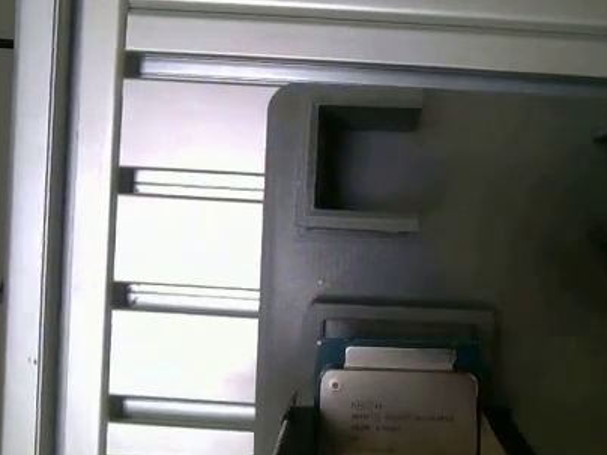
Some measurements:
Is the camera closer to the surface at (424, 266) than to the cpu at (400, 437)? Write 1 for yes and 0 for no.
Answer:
0
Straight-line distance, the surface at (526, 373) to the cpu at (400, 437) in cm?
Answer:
6.2
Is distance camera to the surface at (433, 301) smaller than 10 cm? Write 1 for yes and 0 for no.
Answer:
0
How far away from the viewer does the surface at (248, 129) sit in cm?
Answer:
20.6
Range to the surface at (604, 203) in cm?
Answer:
18.8
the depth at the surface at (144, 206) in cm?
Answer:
20.9
